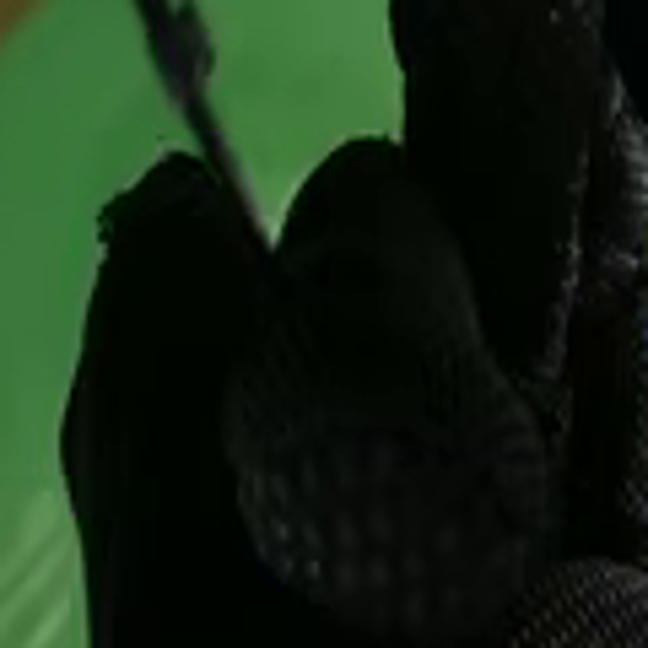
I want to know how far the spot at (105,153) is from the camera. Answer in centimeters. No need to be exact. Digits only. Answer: 123
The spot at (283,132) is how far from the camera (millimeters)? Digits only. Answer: 1250
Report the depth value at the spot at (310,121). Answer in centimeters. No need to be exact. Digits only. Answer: 126
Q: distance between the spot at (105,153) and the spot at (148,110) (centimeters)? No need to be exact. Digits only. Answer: 9
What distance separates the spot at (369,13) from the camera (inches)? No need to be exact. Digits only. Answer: 51
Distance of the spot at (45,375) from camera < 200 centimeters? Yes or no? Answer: Yes
